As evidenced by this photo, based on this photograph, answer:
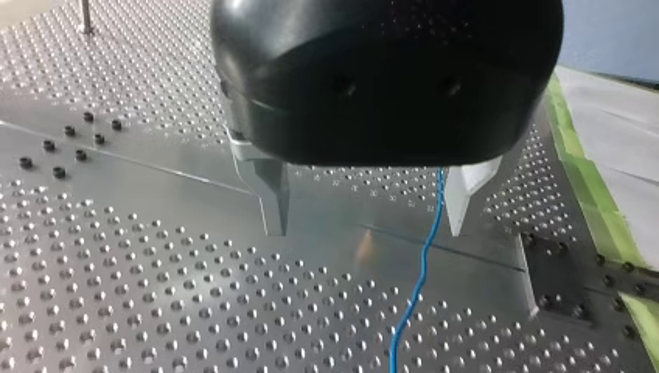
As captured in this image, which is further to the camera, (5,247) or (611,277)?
(611,277)

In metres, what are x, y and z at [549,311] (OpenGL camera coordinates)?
(0.177, -0.091, -0.391)

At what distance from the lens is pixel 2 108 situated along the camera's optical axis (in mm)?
460

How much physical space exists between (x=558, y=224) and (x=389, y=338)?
268mm

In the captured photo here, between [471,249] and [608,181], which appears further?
[608,181]

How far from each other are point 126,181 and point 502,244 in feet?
1.155

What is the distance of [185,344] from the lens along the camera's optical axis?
30.5 cm

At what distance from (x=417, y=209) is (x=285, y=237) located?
0.147 m

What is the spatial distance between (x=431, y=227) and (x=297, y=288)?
15.9cm

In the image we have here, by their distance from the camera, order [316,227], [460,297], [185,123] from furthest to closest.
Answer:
[185,123] → [316,227] → [460,297]

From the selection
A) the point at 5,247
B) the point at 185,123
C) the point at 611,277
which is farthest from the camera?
the point at 185,123

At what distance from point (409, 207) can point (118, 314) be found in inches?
10.97

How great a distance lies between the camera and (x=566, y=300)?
406mm

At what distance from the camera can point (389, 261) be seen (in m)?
0.405

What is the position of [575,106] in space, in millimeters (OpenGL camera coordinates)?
(410, 162, -808)

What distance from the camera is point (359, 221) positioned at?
1.440 ft

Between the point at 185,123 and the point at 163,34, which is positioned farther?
the point at 163,34

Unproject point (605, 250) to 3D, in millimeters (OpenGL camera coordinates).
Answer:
(276, -51, -484)

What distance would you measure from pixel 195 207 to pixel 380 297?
0.573 feet

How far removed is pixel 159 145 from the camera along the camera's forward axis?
1.531 ft

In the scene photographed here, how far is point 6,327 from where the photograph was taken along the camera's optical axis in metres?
0.288

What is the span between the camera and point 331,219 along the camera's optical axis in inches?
17.05

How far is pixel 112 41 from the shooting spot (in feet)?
2.053
